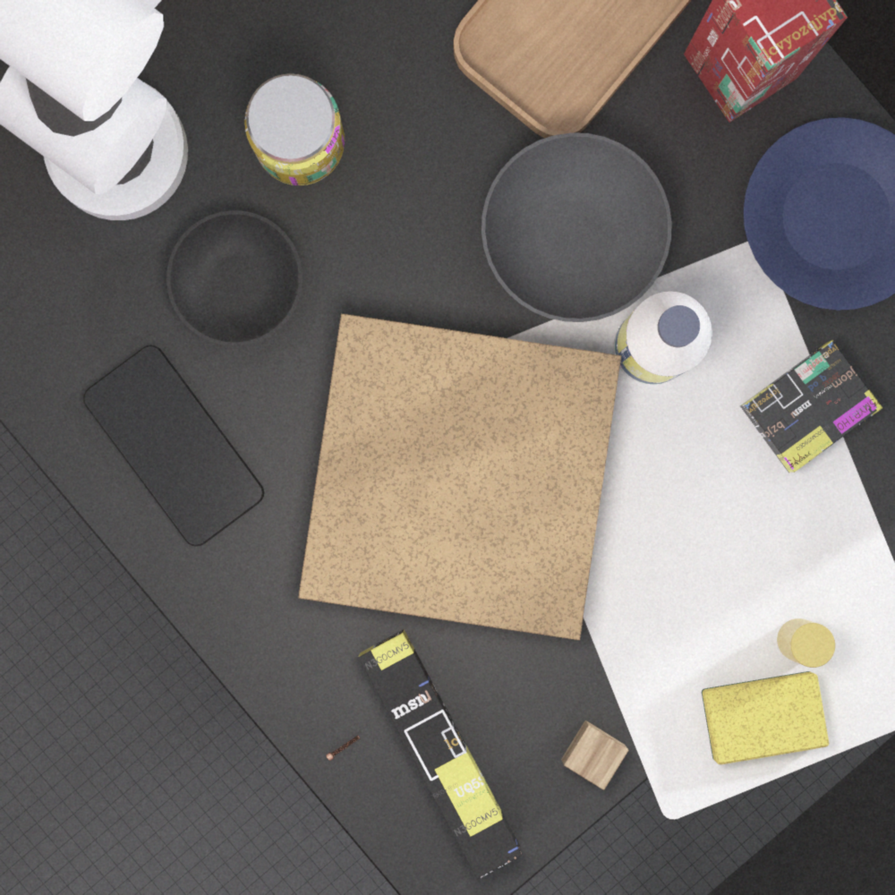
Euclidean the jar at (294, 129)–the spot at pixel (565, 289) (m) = 0.3
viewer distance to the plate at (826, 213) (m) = 1.6
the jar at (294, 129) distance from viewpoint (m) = 1.5
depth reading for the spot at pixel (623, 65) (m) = 1.6
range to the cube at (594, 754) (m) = 1.6
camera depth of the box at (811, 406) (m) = 1.6
